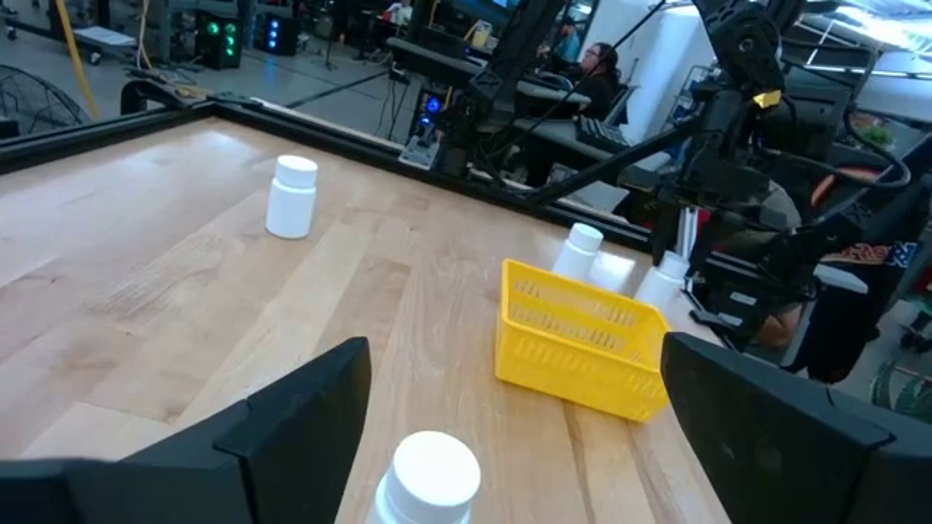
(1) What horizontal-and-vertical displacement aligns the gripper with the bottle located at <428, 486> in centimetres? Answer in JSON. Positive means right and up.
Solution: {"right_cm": -2.6, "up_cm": -8.1}
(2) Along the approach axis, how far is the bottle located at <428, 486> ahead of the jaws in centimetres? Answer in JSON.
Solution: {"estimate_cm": 4.0}
